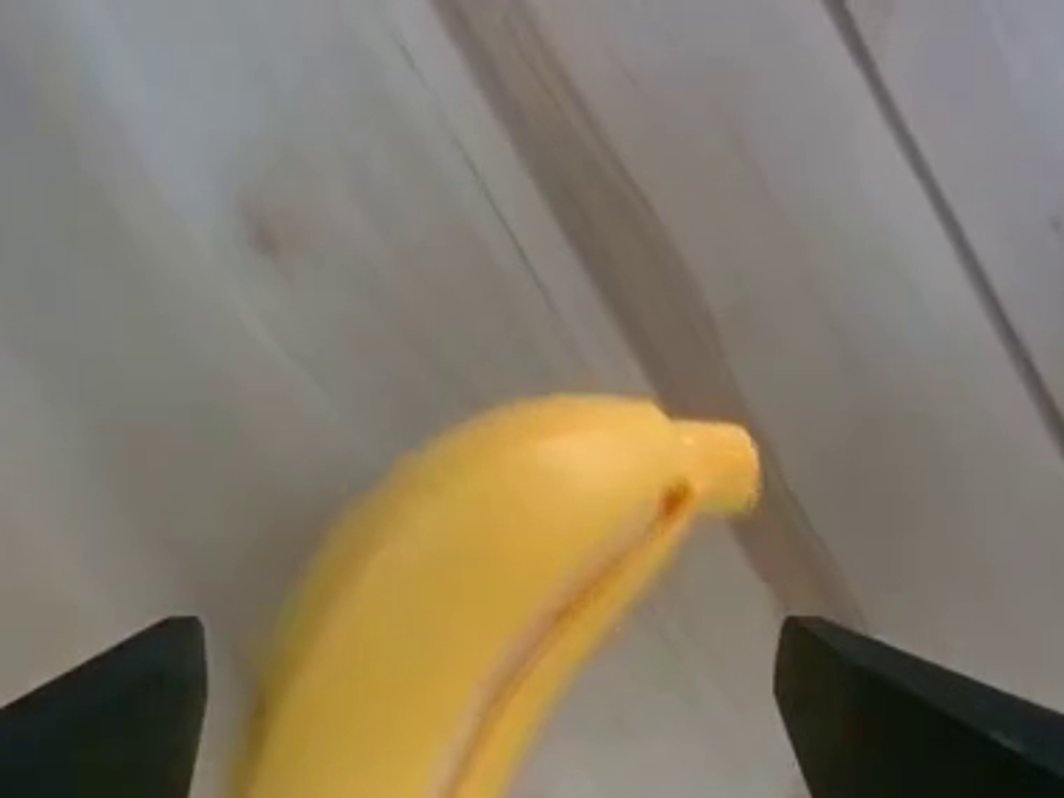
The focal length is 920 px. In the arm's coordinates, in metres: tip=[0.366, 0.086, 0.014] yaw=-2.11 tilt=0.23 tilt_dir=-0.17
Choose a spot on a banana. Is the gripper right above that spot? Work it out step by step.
Banana: pixel (452, 712)
Where the gripper would land: (521, 655)
Error right in the picture ≈ -0.008 m
Error up in the picture ≈ -0.005 m
Picture right, in the arm's axes = (cos(yaw), sin(yaw)) = (cos(-2.11), sin(-2.11)) = (-0.513, -0.858)
Picture up, in the arm's axes = (-sin(yaw), cos(yaw)) = (0.858, -0.513)
Move = error right * picture right + error up * picture up = -0.008 * (-0.513, -0.858) + (-0.005) * (0.858, -0.513) = (0.000, 0.009) m
New position = tip + move = (0.366, 0.086) + (0.000, 0.009) = (0.366, 0.095) m
Length of the move = sqrt(0.000^2 + 0.009^2) = 0.009 m
Lined up (within 0.02 m)? 0.009 < 0.02, so yes
